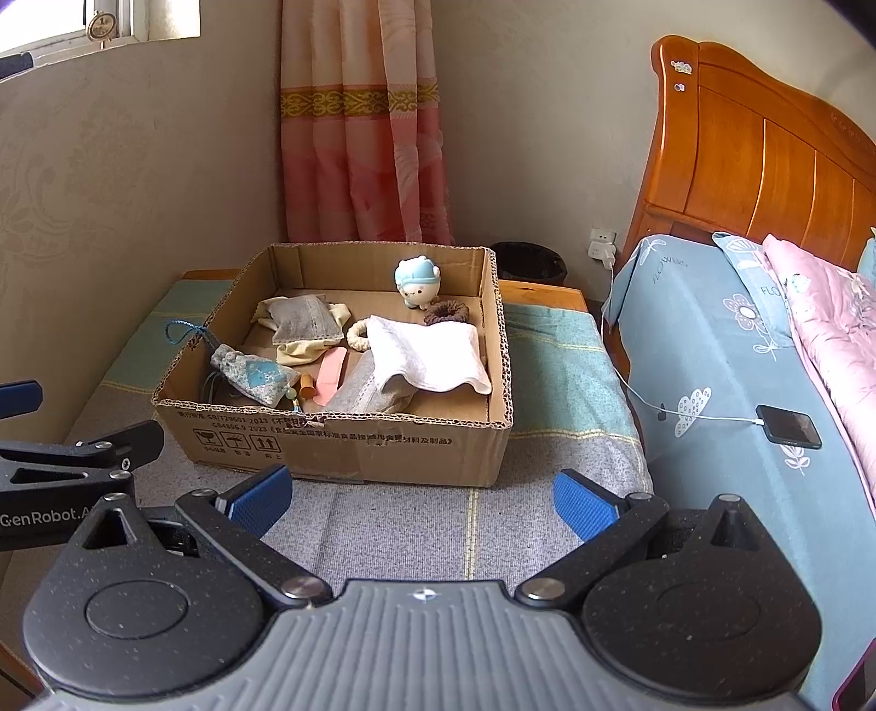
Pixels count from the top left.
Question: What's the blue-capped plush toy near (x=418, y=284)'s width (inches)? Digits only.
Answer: 1.8

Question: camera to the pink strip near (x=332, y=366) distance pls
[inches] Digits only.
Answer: 14.1

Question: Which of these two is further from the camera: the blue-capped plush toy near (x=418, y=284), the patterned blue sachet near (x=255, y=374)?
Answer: blue-capped plush toy

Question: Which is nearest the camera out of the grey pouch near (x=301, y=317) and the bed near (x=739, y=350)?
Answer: grey pouch

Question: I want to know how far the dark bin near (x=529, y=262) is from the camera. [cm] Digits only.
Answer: 122.4

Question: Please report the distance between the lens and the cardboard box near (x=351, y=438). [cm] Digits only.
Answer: 25.5

